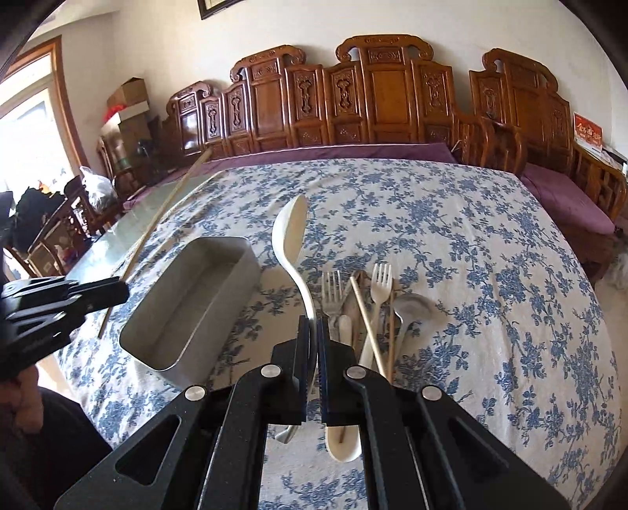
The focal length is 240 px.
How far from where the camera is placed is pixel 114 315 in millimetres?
323

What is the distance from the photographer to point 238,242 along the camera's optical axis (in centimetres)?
33.2

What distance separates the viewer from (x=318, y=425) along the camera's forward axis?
0.18 meters

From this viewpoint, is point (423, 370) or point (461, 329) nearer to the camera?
point (423, 370)

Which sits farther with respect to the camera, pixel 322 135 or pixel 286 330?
pixel 322 135

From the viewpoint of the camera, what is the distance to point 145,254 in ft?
1.51

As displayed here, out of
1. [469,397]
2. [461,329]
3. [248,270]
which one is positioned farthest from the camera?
[248,270]

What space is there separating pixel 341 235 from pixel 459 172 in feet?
1.33

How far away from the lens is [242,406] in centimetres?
6.2

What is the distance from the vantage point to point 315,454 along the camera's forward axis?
0.16 meters

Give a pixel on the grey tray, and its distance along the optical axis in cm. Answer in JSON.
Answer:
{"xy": [177, 337], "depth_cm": 27.6}

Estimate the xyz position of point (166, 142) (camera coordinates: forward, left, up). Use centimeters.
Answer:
(159.4, 124.6, 104.7)

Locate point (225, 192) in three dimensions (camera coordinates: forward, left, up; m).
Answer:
(0.618, 0.241, 0.199)

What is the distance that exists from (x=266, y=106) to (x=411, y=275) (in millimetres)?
1411

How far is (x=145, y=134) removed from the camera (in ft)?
4.79

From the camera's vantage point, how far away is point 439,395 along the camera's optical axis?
0.06 meters

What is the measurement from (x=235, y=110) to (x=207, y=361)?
1594 millimetres

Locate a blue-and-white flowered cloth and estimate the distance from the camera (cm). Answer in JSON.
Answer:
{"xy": [471, 275], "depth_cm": 27.4}

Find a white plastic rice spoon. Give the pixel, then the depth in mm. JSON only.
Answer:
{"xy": [291, 232], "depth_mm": 159}

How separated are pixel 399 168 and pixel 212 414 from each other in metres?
0.63
